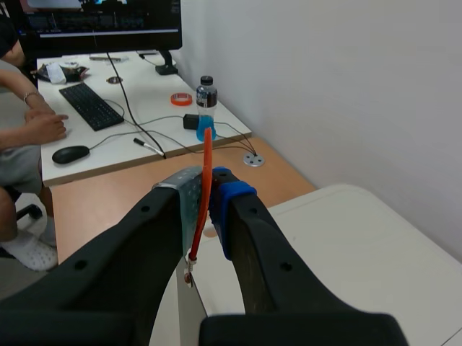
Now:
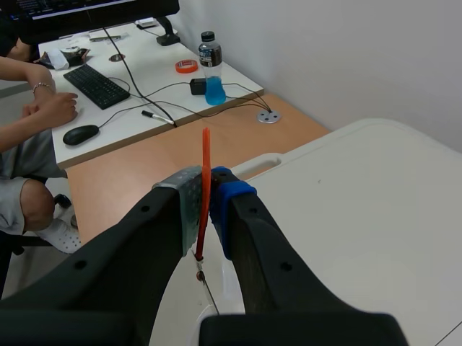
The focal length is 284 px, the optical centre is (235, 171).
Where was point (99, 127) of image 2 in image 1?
[89, 149]
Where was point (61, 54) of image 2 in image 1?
[60, 69]
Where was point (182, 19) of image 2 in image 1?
[182, 54]
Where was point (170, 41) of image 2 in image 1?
[168, 71]
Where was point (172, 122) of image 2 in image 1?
[162, 153]
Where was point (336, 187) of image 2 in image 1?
[309, 245]
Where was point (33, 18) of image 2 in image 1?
[40, 36]
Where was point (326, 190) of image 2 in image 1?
[300, 248]
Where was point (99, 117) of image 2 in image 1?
[90, 139]
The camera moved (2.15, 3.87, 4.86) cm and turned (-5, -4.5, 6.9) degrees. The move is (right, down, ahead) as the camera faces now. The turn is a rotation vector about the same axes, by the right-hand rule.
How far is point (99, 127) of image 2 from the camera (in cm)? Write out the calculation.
Same point in image 1: (89, 149)
Lens distortion: small
With the camera's turn undone = (89, 149) rotated by (5, 4.5, -6.9) degrees = (112, 141)
Shift in y = 141 - 127 = 14 px
Pixels from centre = 141 - 171 = -30 px
Depth = (focal length · move down - pixels from centre · move ahead) / shift = (284 · 3.87 - (-30) · 4.86) / 14 = (1099.08 - (-145.8)) / 14 = 1244.88 / 14 = 88.9 cm
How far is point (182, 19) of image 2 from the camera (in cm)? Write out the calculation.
Same point in image 1: (182, 54)
Lens distortion: small
With the camera's turn undone = (182, 54) rotated by (5, 4.5, -6.9) degrees = (188, 32)
Shift in y = 32 - 19 = 13 px
Pixels from centre = 32 - 171 = -139 px
Depth = (focal length · move down - pixels from centre · move ahead) / shift = (284 · 3.87 - (-139) · 4.86) / 13 = (1099.08 - (-675.54)) / 13 = 1774.62 / 13 = 136.5 cm
